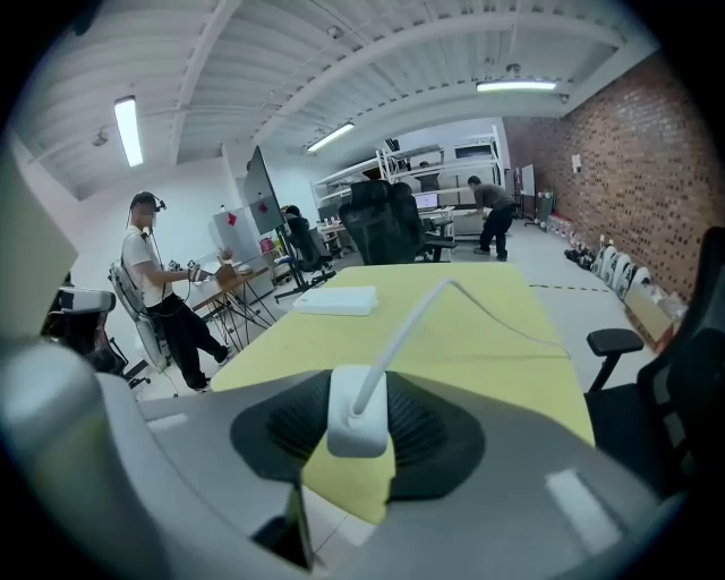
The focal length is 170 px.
| the spot at (261, 233) depth estimate (metres) | 2.1 |
| the spot at (264, 167) / the spot at (427, 145) distance (metres) | 2.7 |
| the spot at (338, 259) depth (from camera) (metres) | 3.7 |
| the spot at (427, 145) depth (metres) | 2.3 |
| the spot at (400, 298) camera depth (metres) | 0.4 |
| measured distance the spot at (261, 233) to the spot at (309, 161) (metres) | 3.0 |
